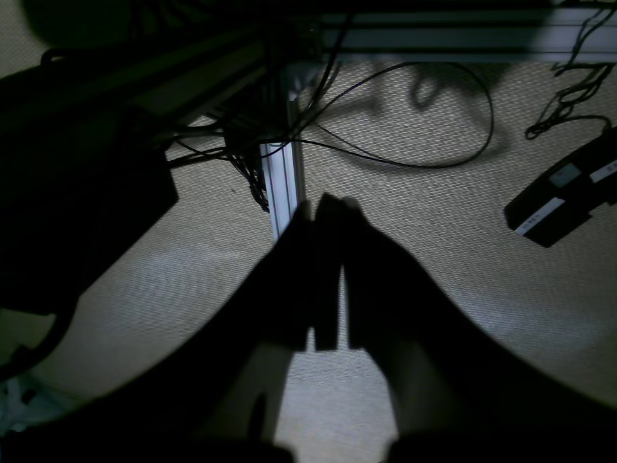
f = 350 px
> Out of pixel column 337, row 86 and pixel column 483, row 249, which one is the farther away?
pixel column 483, row 249
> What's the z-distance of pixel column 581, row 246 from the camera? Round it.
24 in
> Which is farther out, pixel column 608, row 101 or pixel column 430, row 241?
pixel column 430, row 241
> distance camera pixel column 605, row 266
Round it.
25 in
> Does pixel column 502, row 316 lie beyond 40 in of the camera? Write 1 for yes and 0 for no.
0
